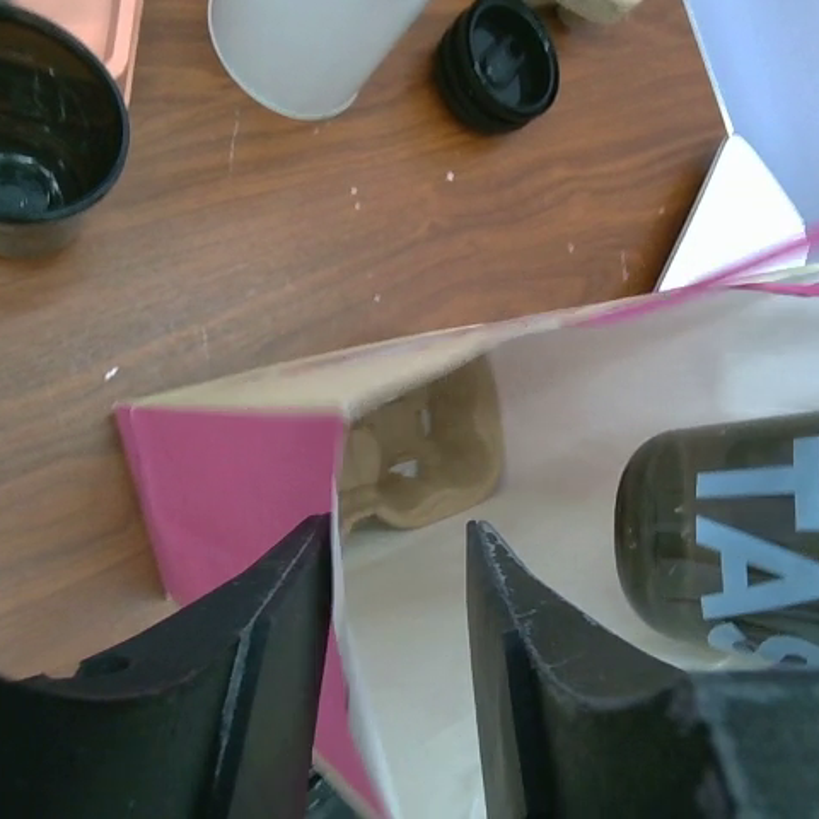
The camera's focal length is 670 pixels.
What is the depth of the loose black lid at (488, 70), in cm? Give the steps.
Actual size: about 9.6 cm
Endpoints: (444, 100), (548, 31)
Size in pixels = sqrt((548 - 444)^2 + (100 - 31)^2) = 125 px
Depth = focal length * actual size / size in pixels = 670 * 9.6 / 125 = 51.5 cm
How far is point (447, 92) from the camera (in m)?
0.481
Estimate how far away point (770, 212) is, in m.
0.652
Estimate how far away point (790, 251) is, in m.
0.665
